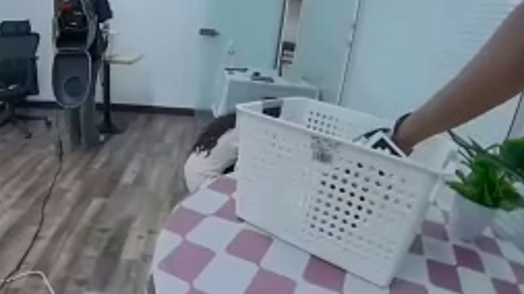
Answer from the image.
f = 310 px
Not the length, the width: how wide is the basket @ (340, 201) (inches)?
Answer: about 12.1 inches
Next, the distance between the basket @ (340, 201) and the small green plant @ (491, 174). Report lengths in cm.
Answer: about 39.8 centimeters
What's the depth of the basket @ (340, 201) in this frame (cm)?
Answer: about 46.2 centimeters
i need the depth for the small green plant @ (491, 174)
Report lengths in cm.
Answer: about 59.5 centimeters
